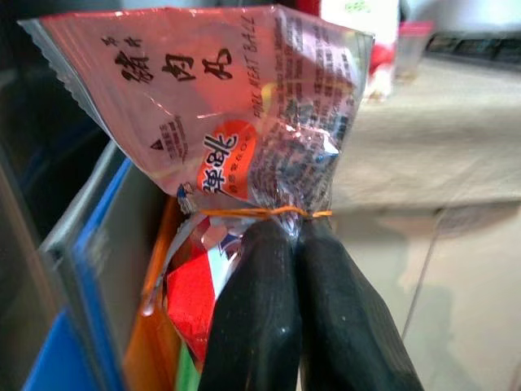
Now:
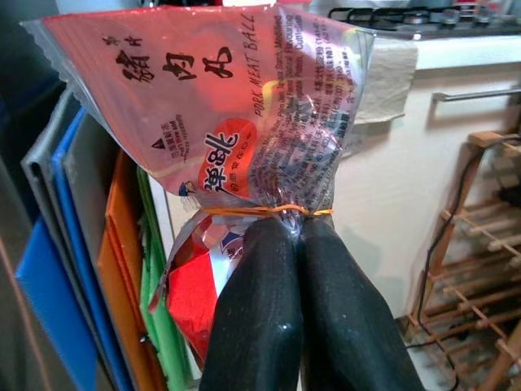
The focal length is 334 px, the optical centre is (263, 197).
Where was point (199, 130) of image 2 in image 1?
moved
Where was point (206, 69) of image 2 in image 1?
moved
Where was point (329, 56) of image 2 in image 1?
moved
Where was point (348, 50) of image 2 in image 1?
moved
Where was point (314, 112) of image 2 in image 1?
moved
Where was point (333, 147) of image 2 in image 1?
moved
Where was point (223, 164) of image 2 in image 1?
moved
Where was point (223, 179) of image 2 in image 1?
moved
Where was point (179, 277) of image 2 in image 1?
on the gripper
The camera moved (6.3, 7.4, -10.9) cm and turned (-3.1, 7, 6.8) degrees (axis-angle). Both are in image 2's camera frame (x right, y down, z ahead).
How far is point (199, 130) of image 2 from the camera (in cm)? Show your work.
Match in image 1: it moved, so can't triangulate
Depth by eye ≈ 9.6 cm
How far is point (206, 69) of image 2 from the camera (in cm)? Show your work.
Match in image 1: it moved, so can't triangulate
Depth by eye ≈ 8.3 cm
